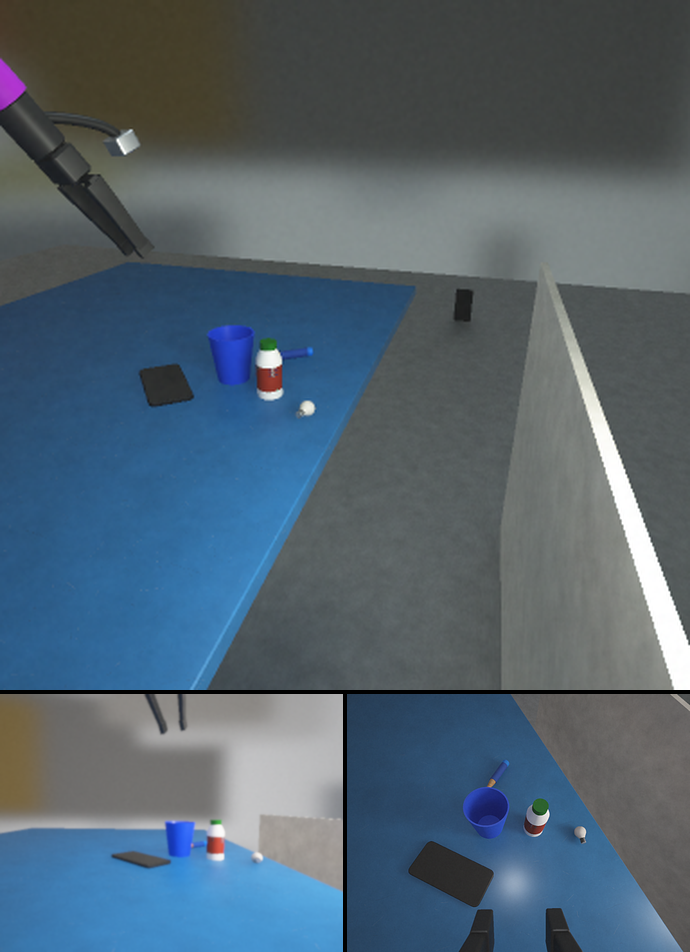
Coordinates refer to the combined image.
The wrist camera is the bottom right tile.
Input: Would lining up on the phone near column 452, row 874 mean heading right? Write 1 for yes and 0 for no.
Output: 0
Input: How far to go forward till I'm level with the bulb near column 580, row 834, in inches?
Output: 12.5 inches
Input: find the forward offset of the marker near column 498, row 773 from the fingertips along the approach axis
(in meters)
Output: 0.404 meters
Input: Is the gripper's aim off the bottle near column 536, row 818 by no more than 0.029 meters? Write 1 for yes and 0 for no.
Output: 0
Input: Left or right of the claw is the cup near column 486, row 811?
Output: left
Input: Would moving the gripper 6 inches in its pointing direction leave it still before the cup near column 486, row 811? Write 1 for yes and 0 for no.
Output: 1
